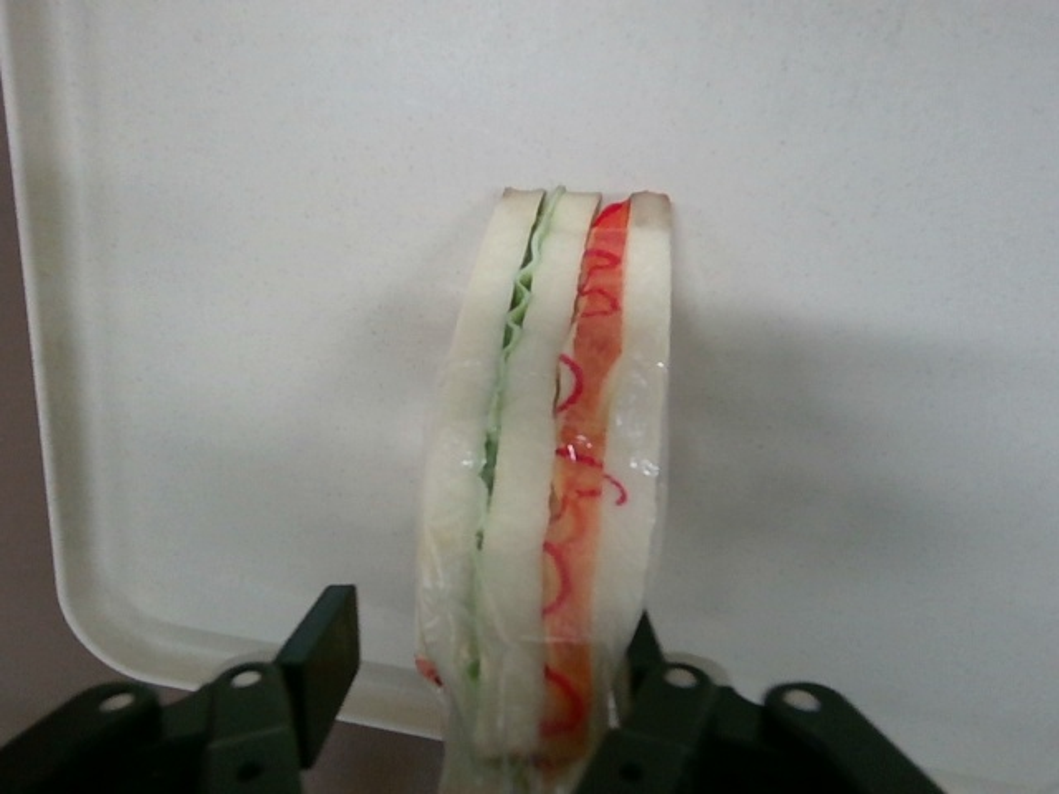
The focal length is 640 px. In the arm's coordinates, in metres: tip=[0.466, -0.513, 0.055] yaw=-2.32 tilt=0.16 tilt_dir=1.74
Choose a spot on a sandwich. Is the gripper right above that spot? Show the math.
Sandwich: pixel (546, 497)
Where the gripper would land: (486, 611)
Offset right in the picture ≈ 0.017 m
Offset up in the picture ≈ 0.043 m
Picture right, in the arm's axes = (cos(yaw), sin(yaw)) = (cos(-2.32), sin(-2.32)) = (-0.681, -0.732)
Picture up, in the arm's axes = (-sin(yaw), cos(yaw)) = (0.732, -0.681)
Move = offset right × picture right + offset up × picture up = 0.017 × (-0.681, -0.732) + 0.043 × (0.732, -0.681) = (0.020, -0.042) m
Target = tip + move = (0.466, -0.513) + (0.020, -0.042) = (0.486, -0.555) m
Length of the move = √(0.020² + (-0.042)²) = 0.047 m
Lined up (within 0.02 m)? 0.047 ≥ 0.02, so no
